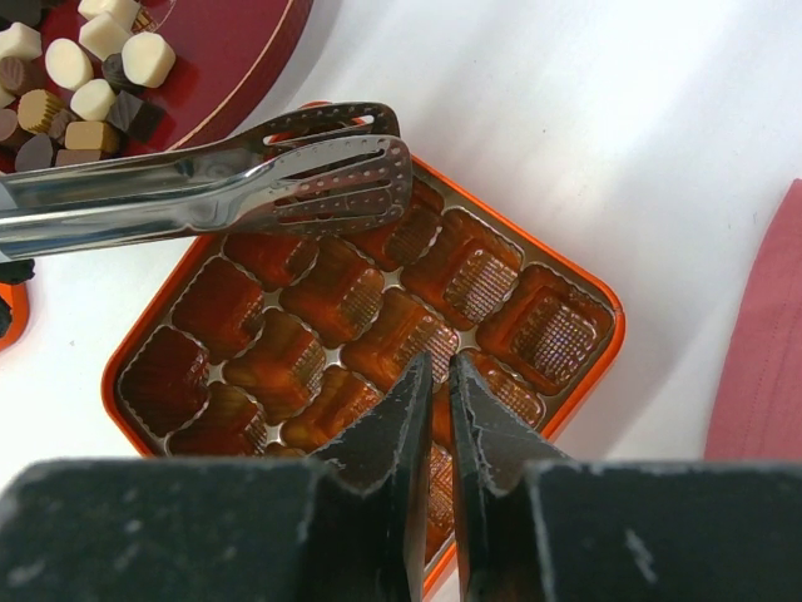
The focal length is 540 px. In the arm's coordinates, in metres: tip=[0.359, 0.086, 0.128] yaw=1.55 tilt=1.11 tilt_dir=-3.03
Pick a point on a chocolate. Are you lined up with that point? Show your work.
Chocolate: at (135, 116)
Where the gripper would land if it went straight down: (504, 387)
Gap right in the image ≈ -0.227 m
Gap up in the image ≈ 0.169 m
Image right, in the arm's axes = (cos(yaw), sin(yaw)) = (cos(1.55), sin(1.55)) = (0.021, 1.000)
Image up, in the arm's axes = (-sin(yaw), cos(yaw)) = (-1.000, 0.021)
Move = gap right × image right + gap up × image up = -0.227 × (0.021, 1.000) + 0.169 × (-1.000, 0.021) = (-0.174, -0.223) m
New position = tip + move = (0.359, 0.086) + (-0.174, -0.223) = (0.185, -0.137) m
Distance to move = √((-0.174)² + (-0.223)²) = 0.283 m
Lined up (within 0.02 m)? 0.283 ≥ 0.02, so no
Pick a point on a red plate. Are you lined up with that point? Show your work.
Red plate: at (231, 38)
Where the gripper would land if it went straight down: (504, 387)
Gap right in the image ≈ -0.171 m
Gap up in the image ≈ 0.221 m
Image right, in the arm's axes = (cos(yaw), sin(yaw)) = (cos(1.55), sin(1.55)) = (0.021, 1.000)
Image up, in the arm's axes = (-sin(yaw), cos(yaw)) = (-1.000, 0.021)
Move = gap right × image right + gap up × image up = -0.171 × (0.021, 1.000) + 0.221 × (-1.000, 0.021) = (-0.225, -0.166) m
New position = tip + move = (0.359, 0.086) + (-0.225, -0.166) = (0.134, -0.080) m
Distance to move = √((-0.225)² + (-0.166)²) = 0.280 m
Lined up (within 0.02 m)? 0.280 ≥ 0.02, so no
